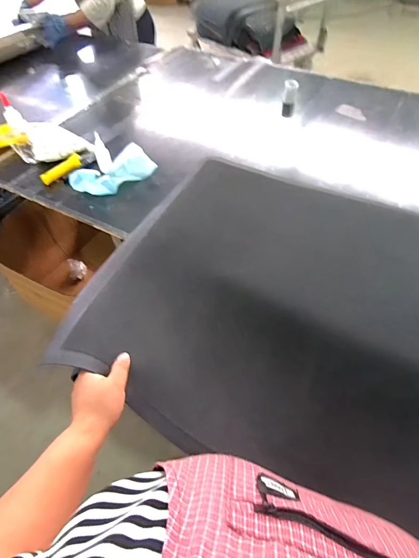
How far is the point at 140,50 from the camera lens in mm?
1911

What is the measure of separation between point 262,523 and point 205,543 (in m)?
0.05

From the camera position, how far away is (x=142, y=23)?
1931 mm

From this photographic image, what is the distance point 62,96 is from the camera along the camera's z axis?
6.272ft

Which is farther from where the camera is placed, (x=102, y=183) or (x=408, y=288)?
(x=102, y=183)

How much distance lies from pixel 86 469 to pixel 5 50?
203.6cm

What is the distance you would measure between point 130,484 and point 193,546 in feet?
0.35

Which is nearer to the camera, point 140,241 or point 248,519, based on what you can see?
point 248,519

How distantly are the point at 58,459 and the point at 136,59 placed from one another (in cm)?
219.8

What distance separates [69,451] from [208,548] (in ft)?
0.81

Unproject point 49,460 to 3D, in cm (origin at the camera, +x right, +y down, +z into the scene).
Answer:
(-18.8, 21.4, 37.6)

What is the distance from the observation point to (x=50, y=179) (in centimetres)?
97.0

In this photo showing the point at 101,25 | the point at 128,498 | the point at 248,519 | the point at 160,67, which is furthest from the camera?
the point at 101,25

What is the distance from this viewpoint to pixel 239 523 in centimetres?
22.9

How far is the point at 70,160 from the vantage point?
0.99m

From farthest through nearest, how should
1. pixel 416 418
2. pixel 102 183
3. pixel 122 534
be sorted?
pixel 102 183, pixel 416 418, pixel 122 534

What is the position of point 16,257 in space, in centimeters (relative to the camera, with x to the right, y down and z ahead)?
(-106.2, -11.6, 176.4)

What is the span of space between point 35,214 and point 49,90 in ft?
2.48

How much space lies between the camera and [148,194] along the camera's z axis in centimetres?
106.0

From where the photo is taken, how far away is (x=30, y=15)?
161.8 cm

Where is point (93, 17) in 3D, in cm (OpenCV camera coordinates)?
(-62.1, -140.1, 171.5)

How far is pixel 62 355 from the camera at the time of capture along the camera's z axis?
1.520ft
